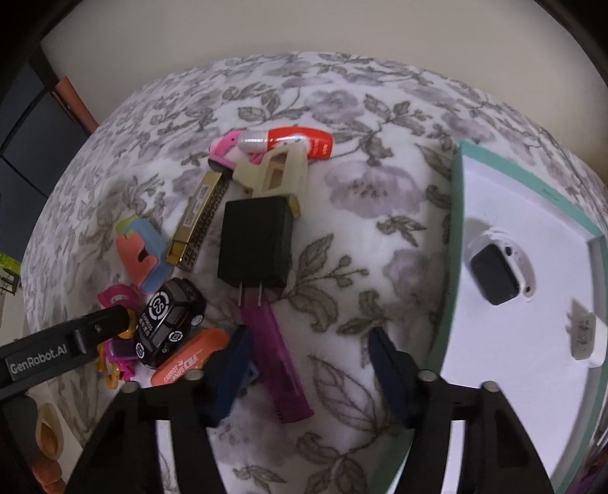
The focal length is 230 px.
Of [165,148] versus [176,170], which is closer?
[176,170]

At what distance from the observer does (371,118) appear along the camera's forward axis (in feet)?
0.645

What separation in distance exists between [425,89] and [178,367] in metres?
0.387

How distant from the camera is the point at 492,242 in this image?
10.8cm

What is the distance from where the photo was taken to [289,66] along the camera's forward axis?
268mm

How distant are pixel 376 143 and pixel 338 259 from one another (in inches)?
4.67

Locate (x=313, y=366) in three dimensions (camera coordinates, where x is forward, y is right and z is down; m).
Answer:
(0.130, 0.003, 0.058)

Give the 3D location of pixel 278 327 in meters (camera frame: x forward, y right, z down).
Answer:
(0.138, -0.018, 0.036)

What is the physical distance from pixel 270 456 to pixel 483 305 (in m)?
0.171

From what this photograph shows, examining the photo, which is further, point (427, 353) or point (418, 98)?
point (418, 98)

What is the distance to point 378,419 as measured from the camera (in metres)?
0.114

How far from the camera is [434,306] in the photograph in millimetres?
132

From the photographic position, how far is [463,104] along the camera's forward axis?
0.200 meters

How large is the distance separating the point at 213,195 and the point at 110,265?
0.142 meters

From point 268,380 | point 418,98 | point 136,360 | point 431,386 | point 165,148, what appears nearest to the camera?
point 431,386

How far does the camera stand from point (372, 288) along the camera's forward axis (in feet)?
0.465

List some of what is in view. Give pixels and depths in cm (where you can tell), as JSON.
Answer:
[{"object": "black charger", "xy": [256, 243], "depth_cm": 13.1}, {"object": "purple lighter", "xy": [275, 353], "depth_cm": 12.7}, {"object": "smartwatch", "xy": [501, 269], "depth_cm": 10.3}, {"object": "small white adapter", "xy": [588, 338]}, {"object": "orange carrot knife", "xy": [189, 359], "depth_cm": 11.8}, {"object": "beige toy", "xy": [277, 178], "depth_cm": 15.0}]

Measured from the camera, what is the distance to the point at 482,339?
0.117 meters
